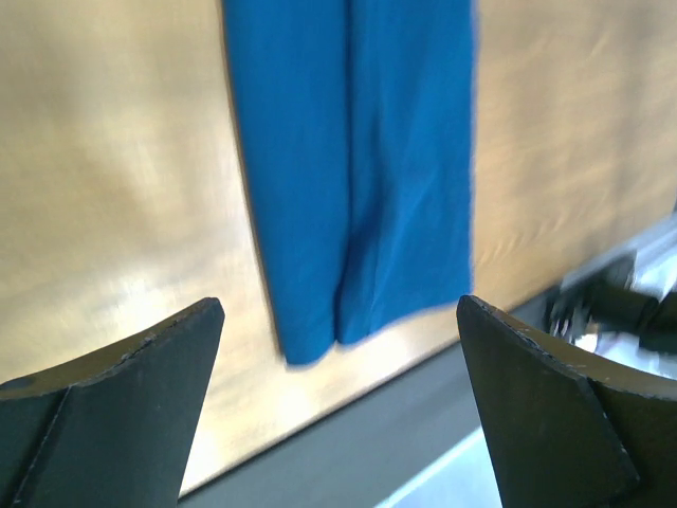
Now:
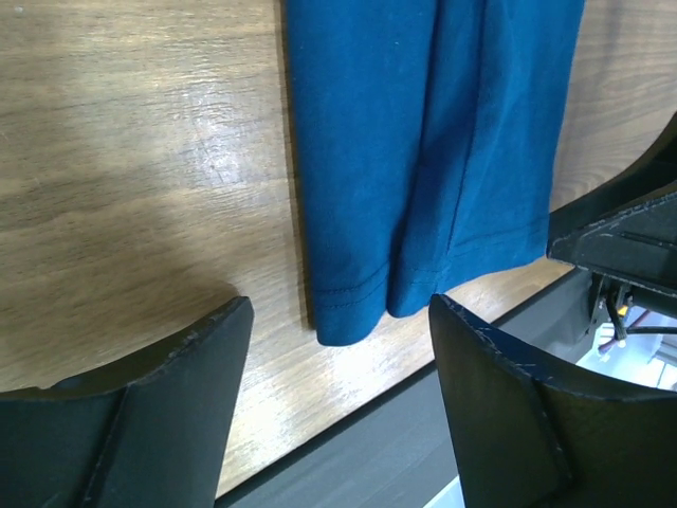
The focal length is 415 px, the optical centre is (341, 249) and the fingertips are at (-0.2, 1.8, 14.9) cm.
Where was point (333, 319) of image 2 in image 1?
[295, 346]
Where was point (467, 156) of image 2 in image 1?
[377, 243]
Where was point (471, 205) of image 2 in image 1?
[388, 273]
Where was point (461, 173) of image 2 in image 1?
[374, 254]
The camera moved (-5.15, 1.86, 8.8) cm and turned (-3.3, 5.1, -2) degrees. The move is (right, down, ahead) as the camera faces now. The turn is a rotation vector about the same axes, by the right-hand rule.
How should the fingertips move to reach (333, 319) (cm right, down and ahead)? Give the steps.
Same point in image 1: (295, 346)
Lens distortion: small
Without the rotation = (295, 346) rotated by (3.3, -5.1, 2) degrees = (255, 320)
Parallax in x = 255 - 333 = -78 px
Pixels from centre = 255 - 341 = -86 px
Depth = (focal length * move right - pixels from centre * move ahead) / parallax = (415 * (-5.15) - (-86) * 8.8) / (-78) = (-2137.25 - (-756.8)) / (-78) = -1380.45 / (-78) = 17.7 cm
Right of the camera = (x - centre x) * depth / focal length = (333 - 341) * 17.7 / 415 = -0.3 cm
Down from the camera = (y - centre y) * depth / focal length = (319 - 249) * 17.7 / 415 = 3.0 cm
Offset = (right, down, depth) - fingertips = (-0.3, 3.0, 17.7) - (-0.2, 1.8, 14.9) = (-0.1, 1.2, 2.8) cm
Between the fingers? no
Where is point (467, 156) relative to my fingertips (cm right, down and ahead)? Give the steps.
Same point in image 1: (377, 243)
Lens distortion: small
Without the rotation = (377, 243) rotated by (3.3, -5.1, 2) degrees = (341, 220)
Parallax in x = 341 - 467 = -126 px
Pixels from centre = 341 - 341 = 0 px
Depth = (focal length * move right - pixels from centre * move ahead) / parallax = (415 * (-5.15) - 0 * 8.8) / (-126) = (-2137.25 - 0) / (-126) = -2137.25 / (-126) = 17.0 cm
Right of the camera = (x - centre x) * depth / focal length = (467 - 341) * 17.0 / 415 = 5.2 cm
Down from the camera = (y - centre y) * depth / focal length = (156 - 249) * 17.0 / 415 = -3.8 cm
Offset = (right, down, depth) - fingertips = (5.2, -3.8, 17.0) - (-0.2, 1.8, 14.9) = (5.4, -5.6, 2.1) cm
Between the fingers? no
